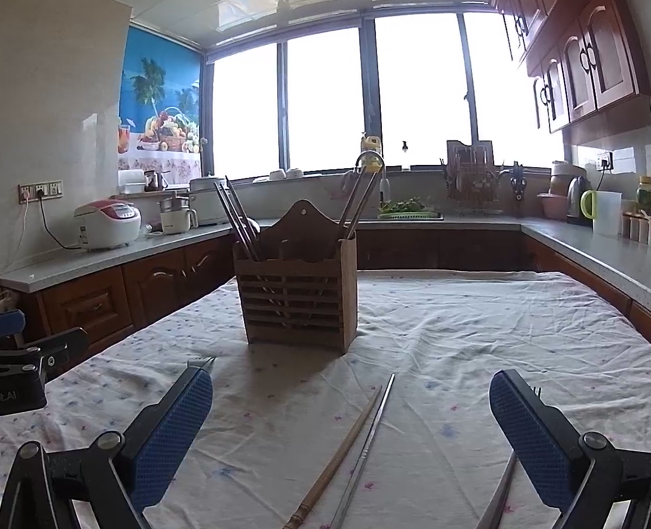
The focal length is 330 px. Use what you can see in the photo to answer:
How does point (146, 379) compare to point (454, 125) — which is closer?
point (146, 379)

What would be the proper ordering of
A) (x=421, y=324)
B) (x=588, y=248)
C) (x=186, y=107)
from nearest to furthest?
(x=421, y=324)
(x=588, y=248)
(x=186, y=107)

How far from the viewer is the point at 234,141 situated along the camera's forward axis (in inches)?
96.73

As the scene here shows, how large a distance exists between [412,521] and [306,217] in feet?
1.232

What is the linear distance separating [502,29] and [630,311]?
7.184ft

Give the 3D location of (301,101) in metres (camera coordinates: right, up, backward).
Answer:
(-0.191, 1.190, -2.235)

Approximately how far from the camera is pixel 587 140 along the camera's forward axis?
1.352 meters

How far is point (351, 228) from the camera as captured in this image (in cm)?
42.2

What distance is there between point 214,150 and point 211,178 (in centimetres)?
71.6

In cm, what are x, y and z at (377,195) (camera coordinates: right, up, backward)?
(30.4, 40.8, -191.8)

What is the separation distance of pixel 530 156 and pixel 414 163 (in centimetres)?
77.7

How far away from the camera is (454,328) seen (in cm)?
43.7

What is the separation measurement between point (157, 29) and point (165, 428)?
266.8 cm

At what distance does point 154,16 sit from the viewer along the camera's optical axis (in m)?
1.559

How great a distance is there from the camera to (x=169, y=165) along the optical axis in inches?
83.19

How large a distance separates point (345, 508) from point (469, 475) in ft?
0.297

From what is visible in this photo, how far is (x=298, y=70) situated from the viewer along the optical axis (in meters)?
2.190

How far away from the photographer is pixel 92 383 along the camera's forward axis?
1.058ft

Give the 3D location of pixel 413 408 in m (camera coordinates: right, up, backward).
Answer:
(0.079, -0.132, -0.279)

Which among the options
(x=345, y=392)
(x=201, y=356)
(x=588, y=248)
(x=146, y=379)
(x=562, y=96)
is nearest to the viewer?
(x=345, y=392)

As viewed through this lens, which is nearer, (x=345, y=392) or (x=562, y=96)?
(x=345, y=392)

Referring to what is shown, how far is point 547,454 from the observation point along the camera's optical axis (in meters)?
0.060
